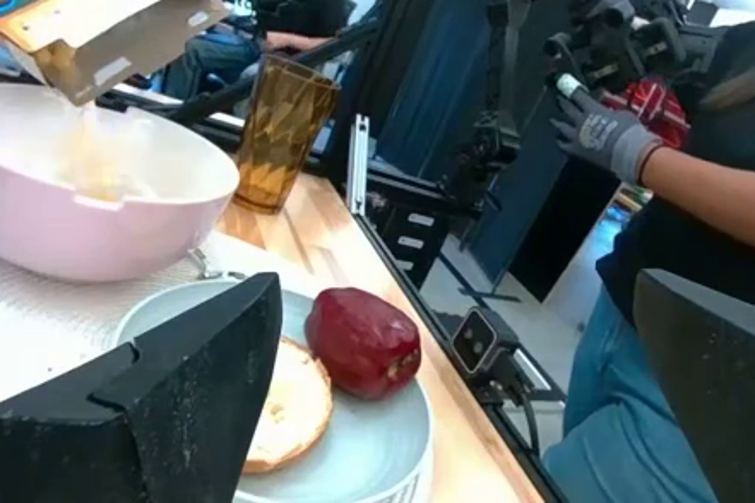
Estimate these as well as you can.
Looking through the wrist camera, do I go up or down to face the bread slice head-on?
down
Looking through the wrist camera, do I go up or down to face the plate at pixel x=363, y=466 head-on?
down
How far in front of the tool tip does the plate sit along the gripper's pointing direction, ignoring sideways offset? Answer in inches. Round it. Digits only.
6
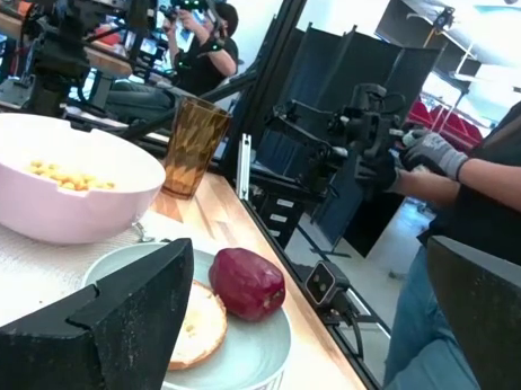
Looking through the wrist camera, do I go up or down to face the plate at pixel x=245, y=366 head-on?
down
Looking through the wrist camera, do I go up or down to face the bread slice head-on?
down
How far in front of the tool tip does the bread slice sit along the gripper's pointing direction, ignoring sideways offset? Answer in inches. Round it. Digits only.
6
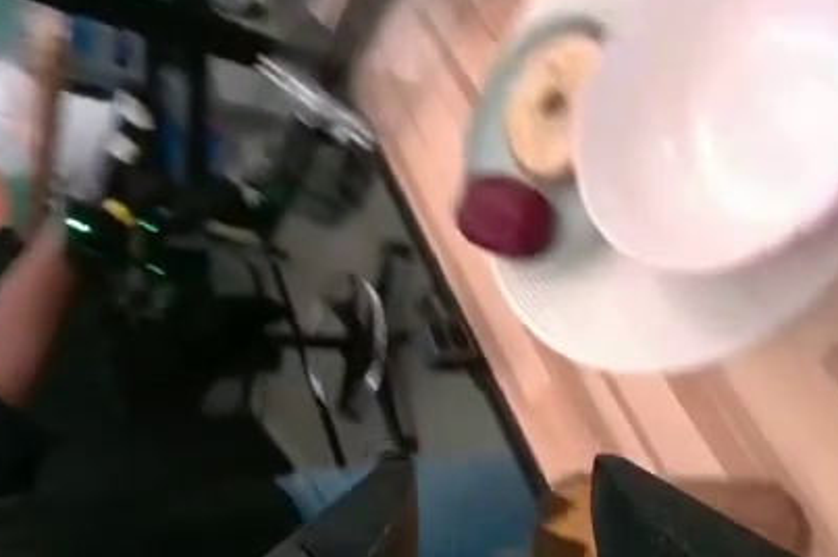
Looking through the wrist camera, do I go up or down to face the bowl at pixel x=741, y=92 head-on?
up
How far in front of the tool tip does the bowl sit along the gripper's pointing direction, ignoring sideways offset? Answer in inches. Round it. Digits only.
14
